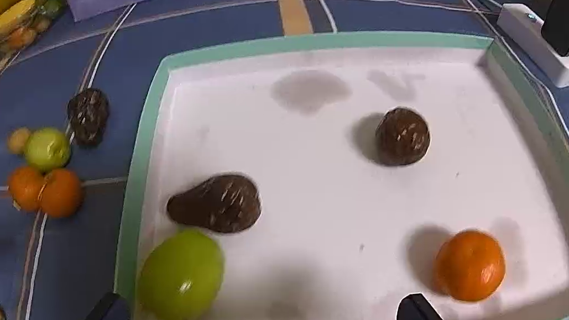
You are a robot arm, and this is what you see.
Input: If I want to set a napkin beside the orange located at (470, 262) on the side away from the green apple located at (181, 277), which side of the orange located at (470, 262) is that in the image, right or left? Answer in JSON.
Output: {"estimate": "right"}
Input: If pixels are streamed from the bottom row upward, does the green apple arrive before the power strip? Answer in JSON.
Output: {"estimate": "yes"}
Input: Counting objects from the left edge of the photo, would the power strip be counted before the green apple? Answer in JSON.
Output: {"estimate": "no"}
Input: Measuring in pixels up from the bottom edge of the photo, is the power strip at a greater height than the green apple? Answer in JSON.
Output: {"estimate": "yes"}
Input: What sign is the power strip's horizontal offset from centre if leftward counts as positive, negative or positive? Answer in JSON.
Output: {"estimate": "negative"}
